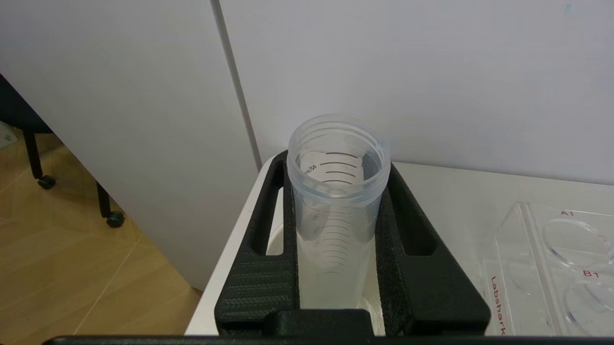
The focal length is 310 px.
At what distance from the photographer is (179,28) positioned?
26.5 centimetres

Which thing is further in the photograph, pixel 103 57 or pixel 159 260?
pixel 159 260

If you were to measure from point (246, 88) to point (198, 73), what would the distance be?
0.050 metres

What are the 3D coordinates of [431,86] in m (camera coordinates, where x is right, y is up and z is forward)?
(0.102, 0.066, 0.245)

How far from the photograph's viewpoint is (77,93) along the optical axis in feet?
1.347

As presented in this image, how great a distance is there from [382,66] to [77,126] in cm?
49.2

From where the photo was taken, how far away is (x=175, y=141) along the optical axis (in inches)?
16.14

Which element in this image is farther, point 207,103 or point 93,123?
point 93,123

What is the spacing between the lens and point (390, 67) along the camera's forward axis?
24.1cm

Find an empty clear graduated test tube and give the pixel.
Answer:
[335, 206]

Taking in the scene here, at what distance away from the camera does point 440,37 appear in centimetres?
21.6

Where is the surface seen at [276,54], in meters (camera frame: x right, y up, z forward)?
(-0.023, 0.096, 0.257)

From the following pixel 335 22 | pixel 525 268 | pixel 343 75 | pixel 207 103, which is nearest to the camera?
pixel 525 268

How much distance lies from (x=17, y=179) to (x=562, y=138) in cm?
204.4

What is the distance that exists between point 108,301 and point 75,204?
1.823 feet

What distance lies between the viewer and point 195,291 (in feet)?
3.397

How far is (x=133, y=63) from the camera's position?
0.321 m

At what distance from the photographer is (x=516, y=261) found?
0.182 metres
